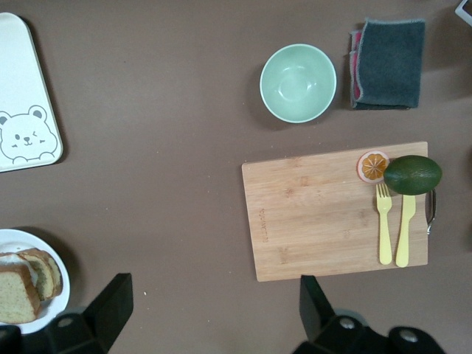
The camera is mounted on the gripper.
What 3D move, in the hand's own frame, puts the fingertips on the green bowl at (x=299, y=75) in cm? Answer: Travel 11.8 cm right, 19.5 cm up and 34.1 cm forward.
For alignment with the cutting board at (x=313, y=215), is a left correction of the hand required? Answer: nope
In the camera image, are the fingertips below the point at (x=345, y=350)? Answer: Nope.
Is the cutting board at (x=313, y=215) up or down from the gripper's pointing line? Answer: In the gripper's frame, pointing straight at the cutting board at (x=313, y=215) requires the gripper to move down.
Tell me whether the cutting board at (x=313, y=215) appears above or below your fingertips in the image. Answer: In the image, the cutting board at (x=313, y=215) is above the fingertips.
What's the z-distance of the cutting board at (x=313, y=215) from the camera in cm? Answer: Maybe 53.0 cm.
